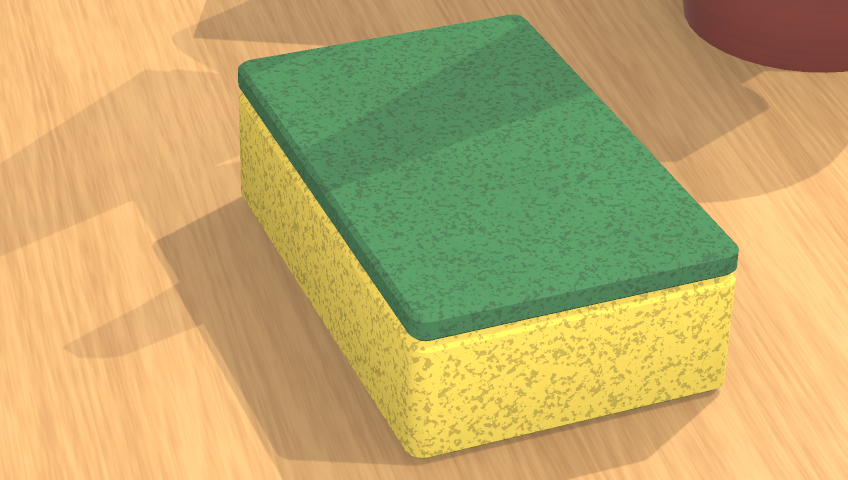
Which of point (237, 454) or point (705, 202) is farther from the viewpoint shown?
point (705, 202)

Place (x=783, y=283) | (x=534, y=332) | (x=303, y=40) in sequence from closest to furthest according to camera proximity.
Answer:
1. (x=534, y=332)
2. (x=783, y=283)
3. (x=303, y=40)

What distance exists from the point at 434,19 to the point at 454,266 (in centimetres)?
17.3

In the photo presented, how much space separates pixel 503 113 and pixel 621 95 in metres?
0.09

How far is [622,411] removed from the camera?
18.65 inches

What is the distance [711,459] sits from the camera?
463 millimetres

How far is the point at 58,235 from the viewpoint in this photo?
526 mm

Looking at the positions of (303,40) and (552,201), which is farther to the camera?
(303,40)

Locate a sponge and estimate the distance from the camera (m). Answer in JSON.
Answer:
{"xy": [482, 233], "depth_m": 0.466}

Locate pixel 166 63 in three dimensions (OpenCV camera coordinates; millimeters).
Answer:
(-65, -44, 594)

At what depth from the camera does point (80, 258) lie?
0.52 meters

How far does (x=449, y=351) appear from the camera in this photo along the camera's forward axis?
0.45 metres

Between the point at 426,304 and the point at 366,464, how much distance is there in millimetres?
37

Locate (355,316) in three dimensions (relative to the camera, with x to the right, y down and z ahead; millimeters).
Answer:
(-14, 15, 474)

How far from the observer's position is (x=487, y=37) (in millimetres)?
534

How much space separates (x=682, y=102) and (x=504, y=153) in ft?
0.34

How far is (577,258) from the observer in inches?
18.06

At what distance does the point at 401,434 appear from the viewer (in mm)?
461
